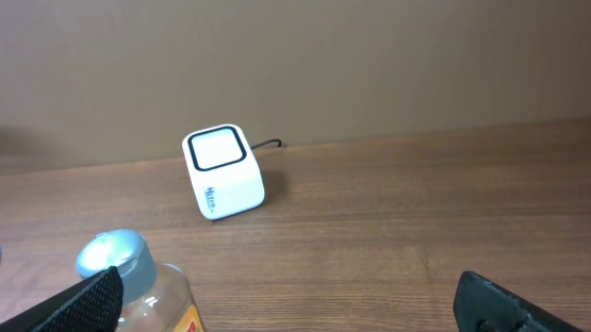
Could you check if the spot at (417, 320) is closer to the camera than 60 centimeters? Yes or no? Yes.
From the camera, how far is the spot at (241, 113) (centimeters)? 61.4 centimeters.
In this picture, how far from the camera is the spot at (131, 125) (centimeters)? 64.5 centimeters.
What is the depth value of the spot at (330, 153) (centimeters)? 58.2 centimeters.
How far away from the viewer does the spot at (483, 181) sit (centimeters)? 44.8 centimeters.
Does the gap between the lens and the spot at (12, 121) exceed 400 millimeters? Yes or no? Yes.
